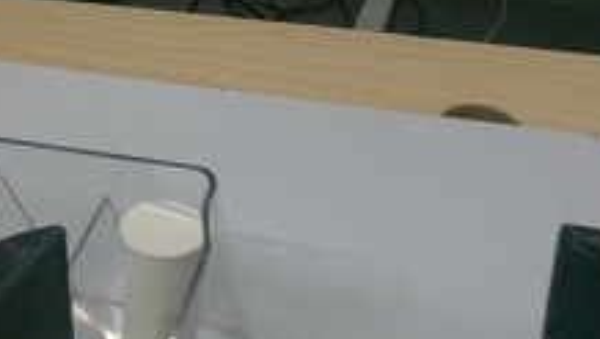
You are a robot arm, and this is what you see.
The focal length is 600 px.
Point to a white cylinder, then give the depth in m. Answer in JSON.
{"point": [158, 285], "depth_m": 0.174}
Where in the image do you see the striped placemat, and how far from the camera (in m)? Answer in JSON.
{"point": null, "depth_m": null}
